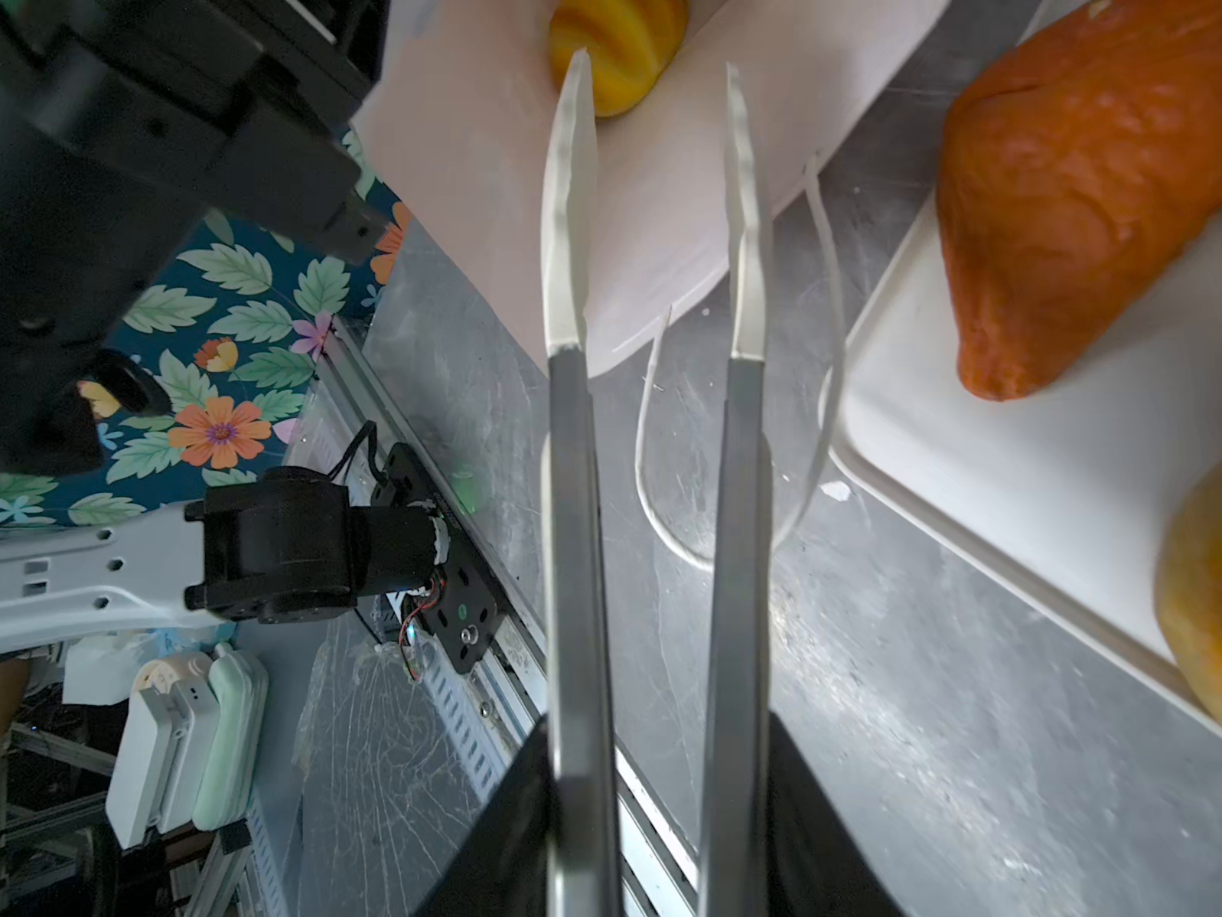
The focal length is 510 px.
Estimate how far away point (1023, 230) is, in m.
0.166
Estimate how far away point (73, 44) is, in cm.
7.1
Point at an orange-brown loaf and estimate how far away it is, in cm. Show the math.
Pixel: (1078, 200)
Edges: (1014, 49), (1199, 233)
Size in pixels = √((1199 - 1014)² + (233 - 49)²) = 261 px
Physical size ≈ 8.5 cm
Distance from the camera = focal length · physical size / size in pixels = 510 · 8.5 / 261 = 16.6 cm
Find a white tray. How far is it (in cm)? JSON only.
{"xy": [1002, 445], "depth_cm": 20.6}
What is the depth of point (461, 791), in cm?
37.7
